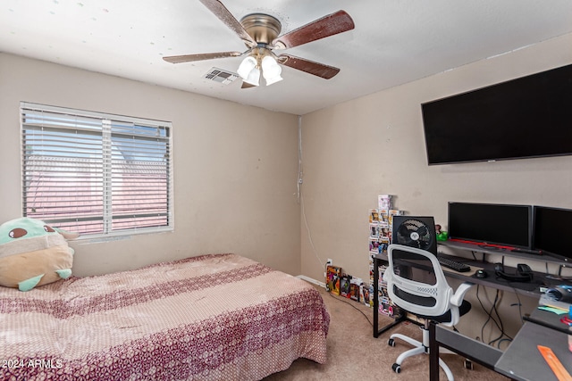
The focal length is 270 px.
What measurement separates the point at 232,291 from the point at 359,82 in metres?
2.36

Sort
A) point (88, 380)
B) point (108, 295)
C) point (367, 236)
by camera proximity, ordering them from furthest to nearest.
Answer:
point (367, 236) > point (108, 295) > point (88, 380)

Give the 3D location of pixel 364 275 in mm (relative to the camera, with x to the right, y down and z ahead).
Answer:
(940, 1021, 3244)

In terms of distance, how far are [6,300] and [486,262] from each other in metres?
3.48

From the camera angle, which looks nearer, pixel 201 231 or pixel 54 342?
pixel 54 342

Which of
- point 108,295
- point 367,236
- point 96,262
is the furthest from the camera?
point 367,236

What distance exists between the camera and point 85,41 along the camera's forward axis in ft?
6.57

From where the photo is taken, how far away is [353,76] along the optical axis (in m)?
2.65

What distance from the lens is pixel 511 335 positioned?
2150 millimetres

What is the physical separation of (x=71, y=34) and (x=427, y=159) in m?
3.08

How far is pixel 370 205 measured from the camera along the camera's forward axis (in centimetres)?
319

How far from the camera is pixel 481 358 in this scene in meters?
1.39

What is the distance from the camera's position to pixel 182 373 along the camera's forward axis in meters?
1.49

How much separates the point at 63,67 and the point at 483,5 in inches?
128

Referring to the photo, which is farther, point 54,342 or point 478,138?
point 478,138

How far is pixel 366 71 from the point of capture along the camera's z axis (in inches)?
100.0

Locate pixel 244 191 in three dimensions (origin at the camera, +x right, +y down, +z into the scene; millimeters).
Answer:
(-549, 12, 3568)

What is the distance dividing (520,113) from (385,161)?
1.24 meters

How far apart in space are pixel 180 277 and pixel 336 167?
2277 mm

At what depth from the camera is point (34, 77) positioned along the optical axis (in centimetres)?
229

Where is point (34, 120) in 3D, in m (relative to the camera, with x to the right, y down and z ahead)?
(-2.14, -0.60, 2.30)

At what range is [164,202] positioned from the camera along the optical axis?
9.77 ft

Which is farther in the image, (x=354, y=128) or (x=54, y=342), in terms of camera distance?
(x=354, y=128)
